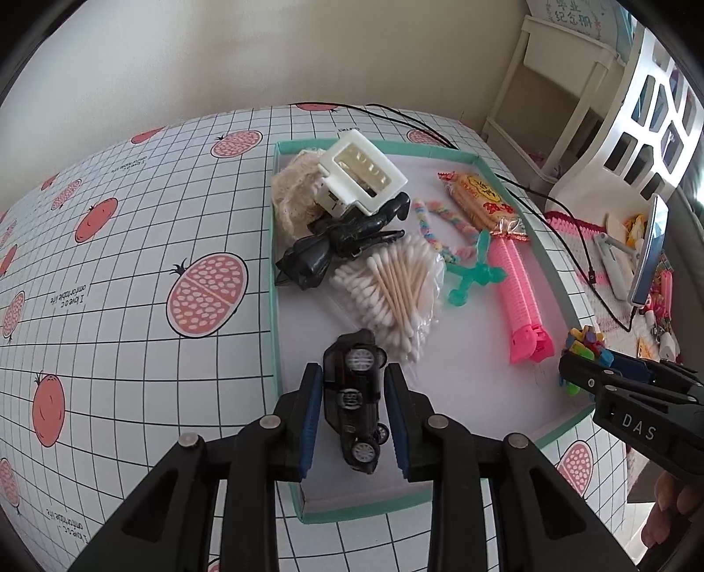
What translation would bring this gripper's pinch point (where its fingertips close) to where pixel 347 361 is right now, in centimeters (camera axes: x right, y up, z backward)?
(-0.1, 1.0, 1.6)

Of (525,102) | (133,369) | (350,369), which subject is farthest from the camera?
(525,102)

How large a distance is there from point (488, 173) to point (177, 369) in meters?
0.347

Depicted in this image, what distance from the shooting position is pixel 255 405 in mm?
146

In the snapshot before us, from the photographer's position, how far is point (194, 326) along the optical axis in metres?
0.163

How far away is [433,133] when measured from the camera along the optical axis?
33.5 centimetres

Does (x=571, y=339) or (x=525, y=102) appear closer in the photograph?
(x=571, y=339)

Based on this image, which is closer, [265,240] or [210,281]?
[210,281]

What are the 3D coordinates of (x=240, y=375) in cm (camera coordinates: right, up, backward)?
(-6.8, -4.5, -15.3)

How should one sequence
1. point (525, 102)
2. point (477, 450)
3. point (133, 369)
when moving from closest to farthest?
point (477, 450) → point (133, 369) → point (525, 102)

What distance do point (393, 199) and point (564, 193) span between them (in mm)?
273

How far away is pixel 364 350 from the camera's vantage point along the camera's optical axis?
11.6 cm

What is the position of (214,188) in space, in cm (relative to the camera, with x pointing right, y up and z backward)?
(-13.7, 11.4, -22.8)

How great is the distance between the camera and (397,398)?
0.093m

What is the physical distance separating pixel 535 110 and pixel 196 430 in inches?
29.24

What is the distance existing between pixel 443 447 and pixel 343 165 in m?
0.160

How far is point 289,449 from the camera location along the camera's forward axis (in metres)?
0.070

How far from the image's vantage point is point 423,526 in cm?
11.9

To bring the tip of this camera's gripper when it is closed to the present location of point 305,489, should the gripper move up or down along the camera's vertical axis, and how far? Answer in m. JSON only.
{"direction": "down", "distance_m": 0.070}

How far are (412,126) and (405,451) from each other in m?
0.402

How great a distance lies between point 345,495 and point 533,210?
0.351 metres

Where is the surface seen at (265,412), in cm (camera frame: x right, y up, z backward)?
(-5.0, -6.5, -14.4)

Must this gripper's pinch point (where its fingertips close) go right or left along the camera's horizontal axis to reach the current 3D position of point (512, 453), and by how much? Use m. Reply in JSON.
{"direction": "right", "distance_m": 0.046}

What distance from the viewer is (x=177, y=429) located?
5.09 inches

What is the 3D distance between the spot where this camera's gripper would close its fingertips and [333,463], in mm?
56

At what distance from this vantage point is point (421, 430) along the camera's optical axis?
75 mm

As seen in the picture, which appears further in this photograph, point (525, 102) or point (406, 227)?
point (525, 102)
